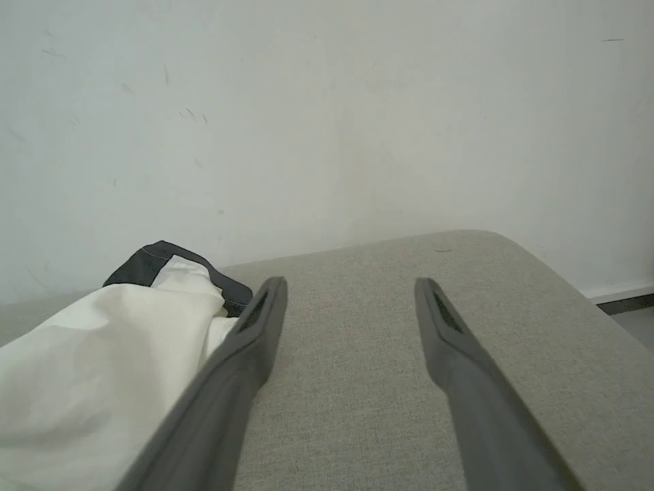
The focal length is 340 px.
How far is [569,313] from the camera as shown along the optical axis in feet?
1.012

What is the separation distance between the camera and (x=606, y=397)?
0.729 ft

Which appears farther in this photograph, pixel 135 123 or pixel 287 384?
pixel 135 123

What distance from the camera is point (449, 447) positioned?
0.207 m

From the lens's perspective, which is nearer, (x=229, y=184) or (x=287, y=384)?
(x=287, y=384)

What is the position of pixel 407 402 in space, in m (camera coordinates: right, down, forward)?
(0.058, 0.114, 0.241)

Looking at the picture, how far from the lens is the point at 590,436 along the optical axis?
20.0 centimetres

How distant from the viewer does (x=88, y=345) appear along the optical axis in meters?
0.210

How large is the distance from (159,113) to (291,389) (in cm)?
45.9

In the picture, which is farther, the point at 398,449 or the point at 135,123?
the point at 135,123

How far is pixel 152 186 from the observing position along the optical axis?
57.3 centimetres

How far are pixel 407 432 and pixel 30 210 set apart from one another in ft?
2.279

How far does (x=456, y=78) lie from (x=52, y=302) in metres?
0.667

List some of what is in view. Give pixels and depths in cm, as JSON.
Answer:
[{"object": "garment", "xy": [75, 381], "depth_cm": 19.6}]

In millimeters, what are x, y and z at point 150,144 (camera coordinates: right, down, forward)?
(-276, -158, 540)

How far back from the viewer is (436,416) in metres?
0.228

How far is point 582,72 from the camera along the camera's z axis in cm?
48.3

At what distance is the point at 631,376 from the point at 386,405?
0.630 feet
